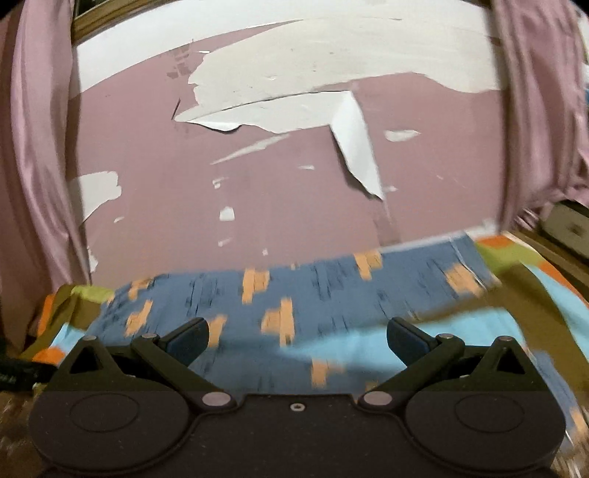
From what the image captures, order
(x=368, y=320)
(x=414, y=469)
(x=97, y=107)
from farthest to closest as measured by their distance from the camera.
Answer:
(x=97, y=107) → (x=368, y=320) → (x=414, y=469)

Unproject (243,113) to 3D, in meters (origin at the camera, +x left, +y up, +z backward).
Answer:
(0.095, 0.245, -0.427)

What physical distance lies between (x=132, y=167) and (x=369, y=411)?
54.6cm

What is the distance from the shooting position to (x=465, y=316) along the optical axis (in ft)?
0.959

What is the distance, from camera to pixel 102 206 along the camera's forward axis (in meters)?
0.458

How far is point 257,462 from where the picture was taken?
3.8 cm

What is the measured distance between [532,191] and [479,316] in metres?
0.413

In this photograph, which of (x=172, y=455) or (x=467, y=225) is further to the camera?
(x=467, y=225)

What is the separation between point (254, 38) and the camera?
0.372 meters

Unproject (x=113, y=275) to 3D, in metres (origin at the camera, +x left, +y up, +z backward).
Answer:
(0.413, -0.045, -0.520)

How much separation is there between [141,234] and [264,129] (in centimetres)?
31.7

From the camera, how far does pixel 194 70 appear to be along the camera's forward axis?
15.16 inches

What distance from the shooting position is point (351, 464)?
0.037m

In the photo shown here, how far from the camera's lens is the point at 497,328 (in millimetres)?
265

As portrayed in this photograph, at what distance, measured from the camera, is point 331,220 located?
0.519 metres

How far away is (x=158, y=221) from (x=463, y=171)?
25.39 inches

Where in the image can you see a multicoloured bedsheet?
(552,316)
